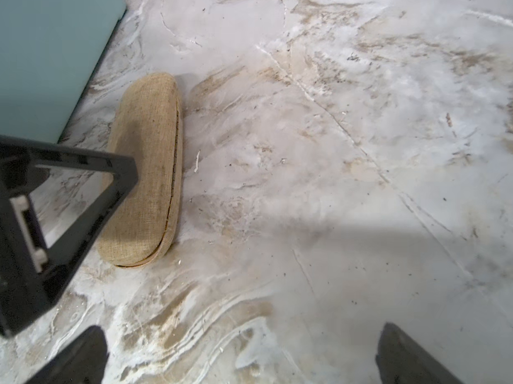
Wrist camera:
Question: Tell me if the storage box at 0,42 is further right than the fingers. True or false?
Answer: false

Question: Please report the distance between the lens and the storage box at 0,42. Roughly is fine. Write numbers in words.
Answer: twenty-five centimetres

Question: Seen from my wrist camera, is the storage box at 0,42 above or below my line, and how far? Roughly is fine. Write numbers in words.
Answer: eight centimetres up

